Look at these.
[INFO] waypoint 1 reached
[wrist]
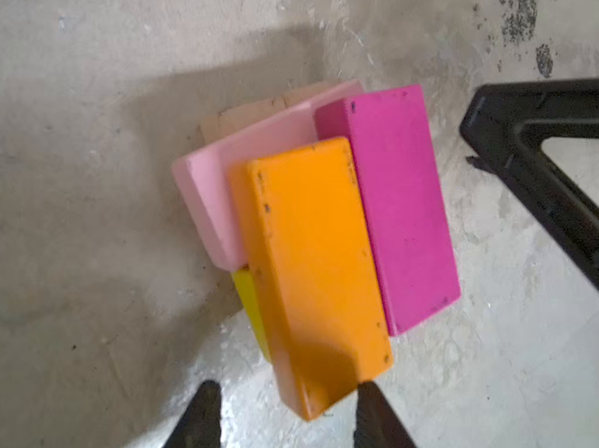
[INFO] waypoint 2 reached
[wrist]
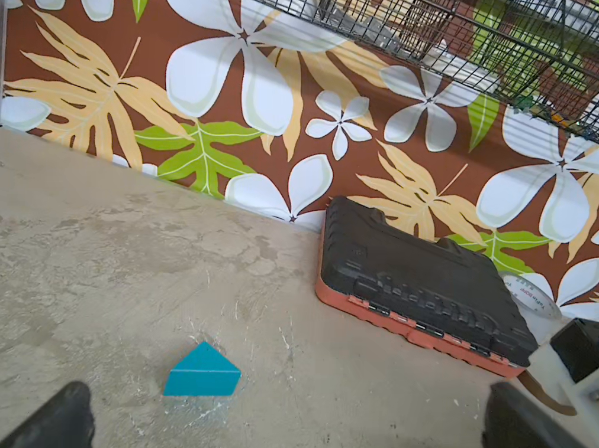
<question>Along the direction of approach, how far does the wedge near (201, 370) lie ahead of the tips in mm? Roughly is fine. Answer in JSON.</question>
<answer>{"answer_mm": 159}</answer>
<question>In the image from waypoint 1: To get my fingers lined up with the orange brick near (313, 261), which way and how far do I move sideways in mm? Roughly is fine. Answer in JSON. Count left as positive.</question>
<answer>{"left_mm": -7}</answer>
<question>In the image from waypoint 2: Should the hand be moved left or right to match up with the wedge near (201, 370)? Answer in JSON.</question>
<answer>{"answer": "left"}</answer>
